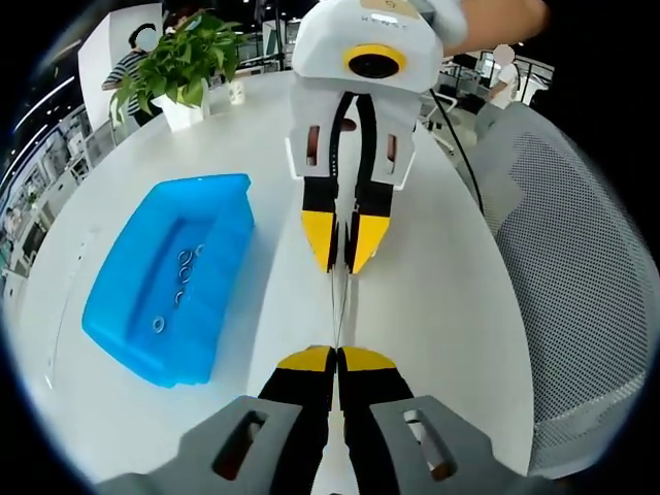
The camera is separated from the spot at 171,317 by 0.135 m.
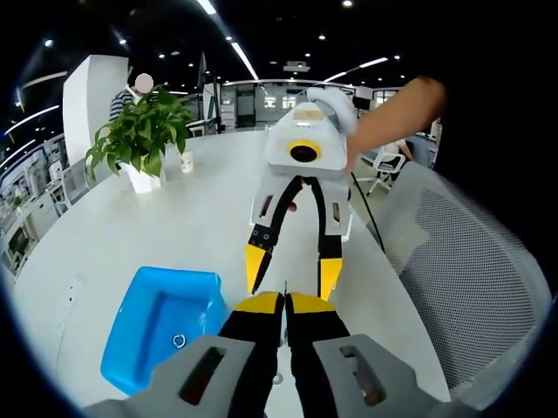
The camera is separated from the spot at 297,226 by 0.350 m.
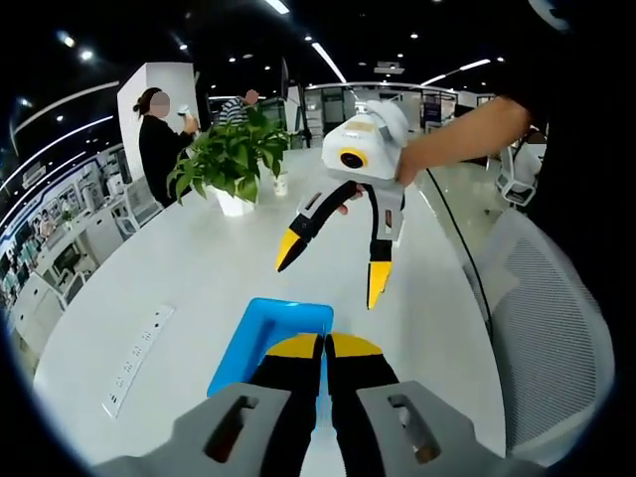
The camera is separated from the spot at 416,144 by 0.237 m.
